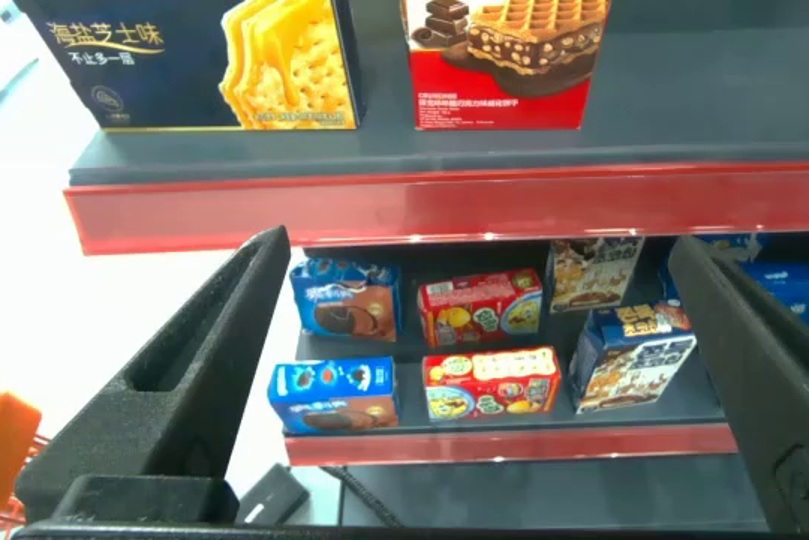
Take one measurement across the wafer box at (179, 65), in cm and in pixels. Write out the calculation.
True span ≈ 15.9 cm
Edge pixels: (62, 65), (357, 65)
Span in pixels = 357 - 62 = 295 px
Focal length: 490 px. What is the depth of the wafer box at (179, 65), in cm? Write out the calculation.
Distance from the camera = focal length * true span / span in pixels = 490 * 15.9 / 295 = 26.4 cm
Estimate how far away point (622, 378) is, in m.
0.531
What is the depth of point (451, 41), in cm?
24.1
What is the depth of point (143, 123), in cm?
28.9
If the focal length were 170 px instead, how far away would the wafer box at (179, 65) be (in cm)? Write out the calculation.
Distance from the camera = focal length * true span / span in pixels = 170 * 15.9 / 295 = 9.2 cm
